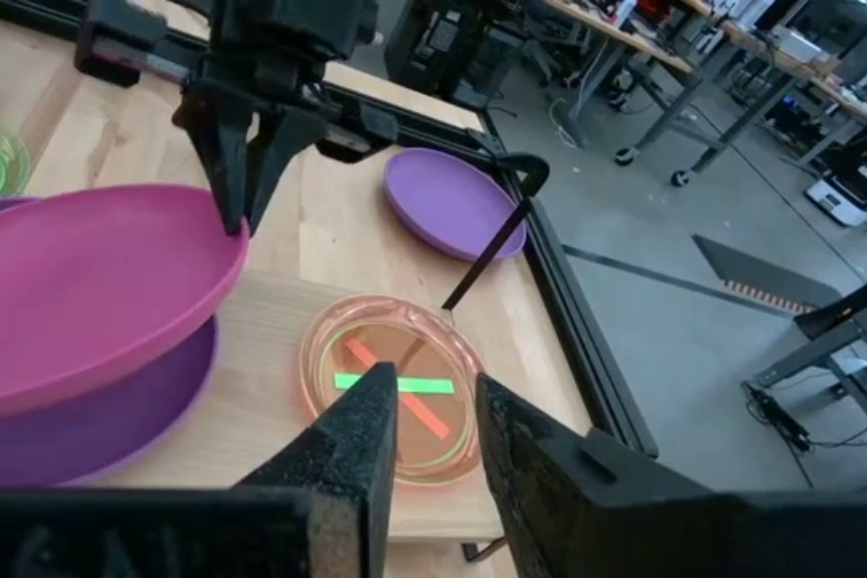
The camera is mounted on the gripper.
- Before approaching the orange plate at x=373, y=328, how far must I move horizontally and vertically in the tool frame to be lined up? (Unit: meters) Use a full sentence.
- The in-plane displacement from the gripper axis to the orange plate at x=373, y=328 amounts to 0.017 meters to the left and 0.115 meters down.
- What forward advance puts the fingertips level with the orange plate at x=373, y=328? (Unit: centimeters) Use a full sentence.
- Measured along the approach axis, the fingertips are short of the orange plate at x=373, y=328 by 27.5 centimeters.
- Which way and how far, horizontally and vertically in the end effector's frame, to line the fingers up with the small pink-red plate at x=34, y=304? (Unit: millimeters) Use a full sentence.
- The sideways and vertical offset from the gripper's axis to the small pink-red plate at x=34, y=304 is 183 millimeters to the left and 41 millimeters down.
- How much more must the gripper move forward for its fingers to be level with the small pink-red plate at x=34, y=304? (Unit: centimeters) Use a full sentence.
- The fingertips would come level with the small pink-red plate at x=34, y=304 after a forward move of 14.2 centimeters.
